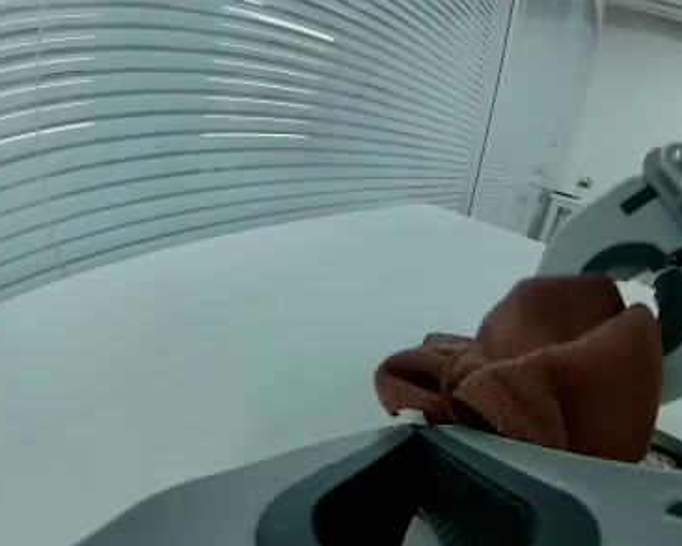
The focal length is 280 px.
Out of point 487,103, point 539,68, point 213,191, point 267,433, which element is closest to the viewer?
point 267,433

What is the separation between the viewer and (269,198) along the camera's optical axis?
1.709ft

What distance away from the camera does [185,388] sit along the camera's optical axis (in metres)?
0.20

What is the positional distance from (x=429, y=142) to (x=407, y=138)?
10.9cm

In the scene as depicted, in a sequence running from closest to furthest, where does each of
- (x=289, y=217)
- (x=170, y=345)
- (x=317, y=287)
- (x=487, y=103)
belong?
(x=170, y=345), (x=317, y=287), (x=289, y=217), (x=487, y=103)

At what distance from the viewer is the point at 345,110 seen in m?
0.54

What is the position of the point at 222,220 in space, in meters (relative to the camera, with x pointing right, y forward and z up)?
(-0.198, 0.477, 0.086)

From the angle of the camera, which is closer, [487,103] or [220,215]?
[220,215]

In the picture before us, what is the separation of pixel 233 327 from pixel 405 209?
57.9 cm

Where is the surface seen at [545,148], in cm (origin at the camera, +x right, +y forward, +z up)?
(144.2, 164.1, 98.3)

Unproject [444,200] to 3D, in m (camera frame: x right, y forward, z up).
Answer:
(0.351, 0.929, 0.263)

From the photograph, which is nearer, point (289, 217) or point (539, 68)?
point (289, 217)

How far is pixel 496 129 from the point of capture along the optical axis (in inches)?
41.04

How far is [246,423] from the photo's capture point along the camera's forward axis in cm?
18.1

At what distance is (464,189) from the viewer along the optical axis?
99.5cm

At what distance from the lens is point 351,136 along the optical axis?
0.58 metres

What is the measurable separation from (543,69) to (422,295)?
5.604ft

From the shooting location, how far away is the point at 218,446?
16.6 centimetres

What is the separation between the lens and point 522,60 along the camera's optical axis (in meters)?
0.95

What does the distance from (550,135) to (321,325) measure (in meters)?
2.32

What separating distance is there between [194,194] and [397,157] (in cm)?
48.9

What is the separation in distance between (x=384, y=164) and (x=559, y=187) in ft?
9.61

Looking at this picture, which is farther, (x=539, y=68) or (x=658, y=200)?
(x=539, y=68)
